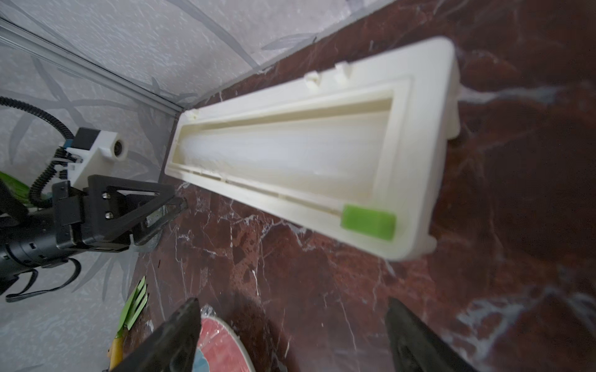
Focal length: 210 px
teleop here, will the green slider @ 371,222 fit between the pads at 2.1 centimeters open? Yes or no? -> yes
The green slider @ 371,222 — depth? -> 0.085 meters
